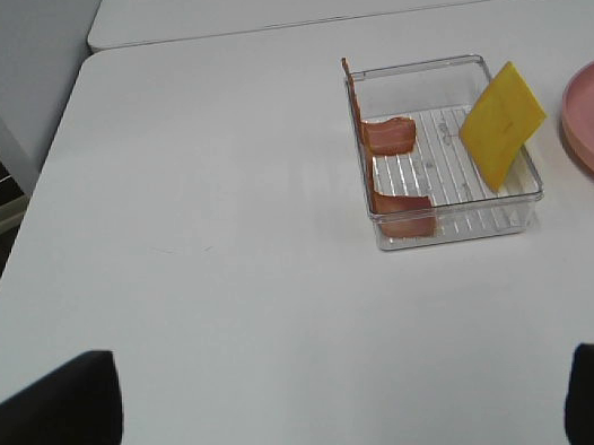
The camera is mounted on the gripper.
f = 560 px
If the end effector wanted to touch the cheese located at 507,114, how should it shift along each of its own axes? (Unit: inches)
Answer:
Right: 5.6 inches, up: 0.2 inches, forward: 14.6 inches
